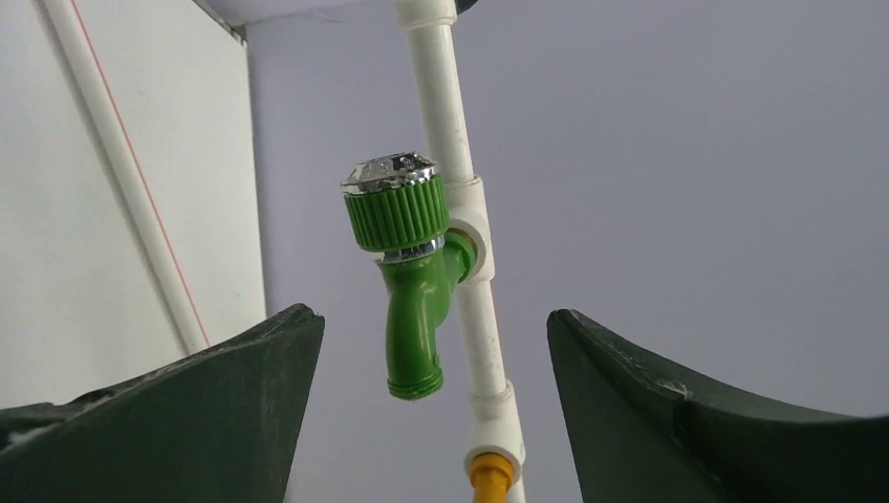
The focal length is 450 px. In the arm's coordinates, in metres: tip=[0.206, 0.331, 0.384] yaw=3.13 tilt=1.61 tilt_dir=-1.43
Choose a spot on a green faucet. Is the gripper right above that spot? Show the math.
Green faucet: at (393, 189)
Spot straight below the gripper: left of the image
Error right in the image ≈ -0.025 m, after correcting for the viewing angle (in raw pixels, the point is right of the landing spot)
Error up in the image ≈ 0.033 m
Image right, in the arm's axes = (cos(yaw), sin(yaw)) = (cos(3.13), sin(3.13)) = (-1.000, 0.012)
Image up, in the arm's axes = (-sin(yaw), cos(yaw)) = (-0.012, -1.000)
Move = error right · image right + error up · image up = -0.025 · (-1.000, 0.012) + 0.033 · (-0.012, -1.000) = (0.025, -0.033) m
Goal = tip + move = (0.206, 0.331) + (0.025, -0.033) = (0.231, 0.298) m
Length of the move = √(0.025² + (-0.033)²) = 0.041 m
Lined up (within 0.02 m)? 0.041 ≥ 0.02, so no
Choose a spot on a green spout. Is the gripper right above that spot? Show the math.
Green spout: at (424, 278)
Spot straight below the gripper: left of the image
Error right in the image ≈ 0.009 m
Error up in the image ≈ 0.021 m
Image right, in the arm's axes = (cos(yaw), sin(yaw)) = (cos(3.13), sin(3.13)) = (-1.000, 0.012)
Image up, in the arm's axes = (-sin(yaw), cos(yaw)) = (-0.012, -1.000)
Move = error right · image right + error up · image up = 0.009 · (-1.000, 0.012) + 0.021 · (-0.012, -1.000) = (-0.009, -0.021) m
Goal = tip + move = (0.206, 0.331) + (-0.009, -0.021) = (0.197, 0.310) m
Length of the move = √((-0.009)² + (-0.021)²) = 0.023 m
Lined up (within 0.02 m)? 0.023 ≥ 0.02, so no
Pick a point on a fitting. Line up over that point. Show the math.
Fitting: at (492, 474)
Spot straight below the gripper: left of the image
Error right in the image ≈ 0.175 m
Error up in the image ≈ 0.015 m
Image right, in the arm's axes = (cos(yaw), sin(yaw)) = (cos(3.13), sin(3.13)) = (-1.000, 0.012)
Image up, in the arm's axes = (-sin(yaw), cos(yaw)) = (-0.012, -1.000)
Move = error right · image right + error up · image up = 0.175 · (-1.000, 0.012) + 0.015 · (-0.012, -1.000) = (-0.175, -0.013) m
Goal = tip + move = (0.206, 0.331) + (-0.175, -0.013) = (0.031, 0.318) m
Length of the move = √((-0.175)² + (-0.013)²) = 0.175 m
Lined up before moving (within 0.02 m)? 0.175 ≥ 0.02, so no
